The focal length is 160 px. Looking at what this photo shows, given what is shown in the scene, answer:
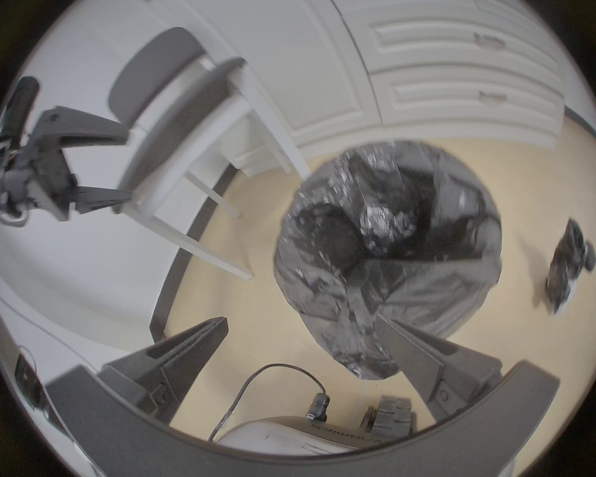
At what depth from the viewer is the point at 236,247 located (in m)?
0.656

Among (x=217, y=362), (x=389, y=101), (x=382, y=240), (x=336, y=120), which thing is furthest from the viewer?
(x=336, y=120)

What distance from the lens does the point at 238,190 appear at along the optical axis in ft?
3.072

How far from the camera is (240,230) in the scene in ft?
2.308

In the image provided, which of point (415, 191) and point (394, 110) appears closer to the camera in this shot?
point (415, 191)

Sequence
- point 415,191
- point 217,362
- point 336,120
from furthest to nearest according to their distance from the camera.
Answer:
point 336,120
point 217,362
point 415,191

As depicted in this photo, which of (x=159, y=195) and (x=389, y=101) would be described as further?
(x=389, y=101)

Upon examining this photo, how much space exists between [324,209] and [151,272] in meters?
0.969

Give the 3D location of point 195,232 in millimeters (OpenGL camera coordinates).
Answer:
(-626, 41, -887)

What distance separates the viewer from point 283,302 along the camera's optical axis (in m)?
0.426

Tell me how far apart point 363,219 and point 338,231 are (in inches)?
1.50

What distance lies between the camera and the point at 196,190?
884 mm

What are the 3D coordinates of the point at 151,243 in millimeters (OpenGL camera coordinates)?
(-782, -26, -674)

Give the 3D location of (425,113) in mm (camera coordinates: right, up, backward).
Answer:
(412, 404, -347)

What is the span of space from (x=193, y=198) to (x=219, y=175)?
254 millimetres

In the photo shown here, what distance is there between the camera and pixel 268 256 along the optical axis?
53.6cm

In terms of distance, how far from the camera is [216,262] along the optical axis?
425 millimetres

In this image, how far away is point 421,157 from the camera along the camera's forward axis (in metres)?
0.150

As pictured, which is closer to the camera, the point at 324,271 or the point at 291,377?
the point at 324,271

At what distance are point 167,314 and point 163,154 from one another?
93.2 cm

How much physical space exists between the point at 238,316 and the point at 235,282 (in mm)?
129

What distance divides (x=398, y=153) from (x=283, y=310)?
42.1 centimetres

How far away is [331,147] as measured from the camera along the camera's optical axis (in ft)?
2.031
